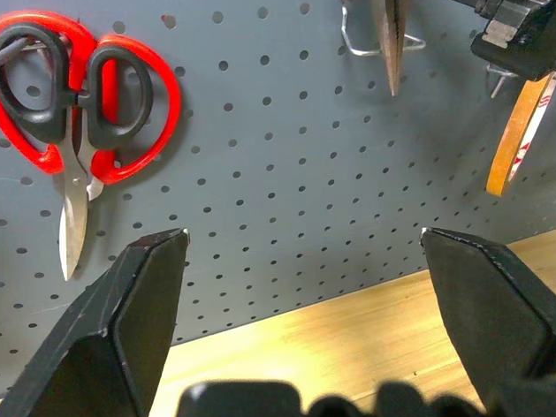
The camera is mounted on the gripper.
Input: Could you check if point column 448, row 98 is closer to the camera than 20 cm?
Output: No.
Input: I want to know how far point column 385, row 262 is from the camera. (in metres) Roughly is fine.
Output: 0.36 m.
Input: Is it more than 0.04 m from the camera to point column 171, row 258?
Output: Yes.
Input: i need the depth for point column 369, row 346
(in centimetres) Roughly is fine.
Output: 32 cm.
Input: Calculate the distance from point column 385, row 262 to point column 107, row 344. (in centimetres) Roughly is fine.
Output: 33 cm.
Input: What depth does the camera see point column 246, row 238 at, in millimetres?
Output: 278 mm.
